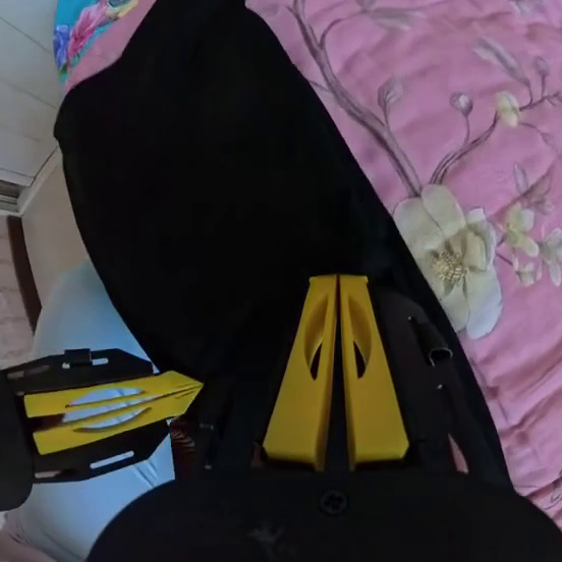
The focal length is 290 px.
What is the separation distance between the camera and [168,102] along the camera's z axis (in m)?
0.208

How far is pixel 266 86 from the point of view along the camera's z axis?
0.190m

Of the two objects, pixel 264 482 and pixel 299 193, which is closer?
pixel 264 482

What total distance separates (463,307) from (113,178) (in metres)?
0.295

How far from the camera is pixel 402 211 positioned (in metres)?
0.175

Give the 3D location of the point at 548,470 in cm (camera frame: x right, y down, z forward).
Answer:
(23.7, 18.3, 15.0)

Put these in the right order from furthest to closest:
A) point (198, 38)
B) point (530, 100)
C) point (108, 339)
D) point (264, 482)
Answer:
point (108, 339), point (198, 38), point (530, 100), point (264, 482)

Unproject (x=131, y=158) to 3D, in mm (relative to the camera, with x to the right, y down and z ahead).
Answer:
(-129, -100, 216)

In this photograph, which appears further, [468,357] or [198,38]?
[198,38]

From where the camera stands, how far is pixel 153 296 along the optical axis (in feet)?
0.695

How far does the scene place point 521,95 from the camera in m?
0.148

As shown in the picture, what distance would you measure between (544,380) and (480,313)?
9.0 centimetres

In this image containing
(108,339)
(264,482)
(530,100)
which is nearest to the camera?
(264,482)

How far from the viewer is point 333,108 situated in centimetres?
18.4

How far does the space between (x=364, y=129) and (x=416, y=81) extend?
0.062 m

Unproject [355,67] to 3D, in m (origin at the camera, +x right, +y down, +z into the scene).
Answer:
(0.050, -0.165, 0.179)

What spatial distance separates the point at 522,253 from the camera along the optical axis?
0.155m

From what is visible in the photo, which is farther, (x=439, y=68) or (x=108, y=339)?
(x=108, y=339)

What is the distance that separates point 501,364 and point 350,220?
0.154 m

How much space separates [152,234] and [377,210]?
6.53 inches

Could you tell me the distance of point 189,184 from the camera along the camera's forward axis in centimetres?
20.3

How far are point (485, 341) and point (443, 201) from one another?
4.11 inches

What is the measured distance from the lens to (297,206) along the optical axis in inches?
7.33
